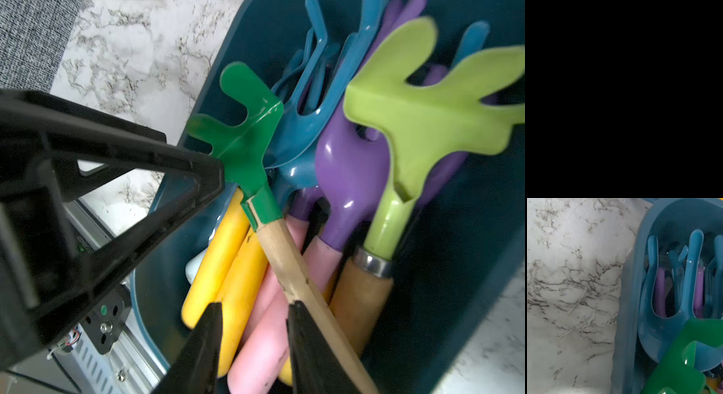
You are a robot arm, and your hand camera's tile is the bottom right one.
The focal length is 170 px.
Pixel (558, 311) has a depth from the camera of 5.5in.
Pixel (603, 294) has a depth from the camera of 6.1in.
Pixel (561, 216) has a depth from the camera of 5.9in.
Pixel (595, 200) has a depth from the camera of 6.3in.
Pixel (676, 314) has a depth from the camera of 4.8in.
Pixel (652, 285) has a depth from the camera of 5.1in.
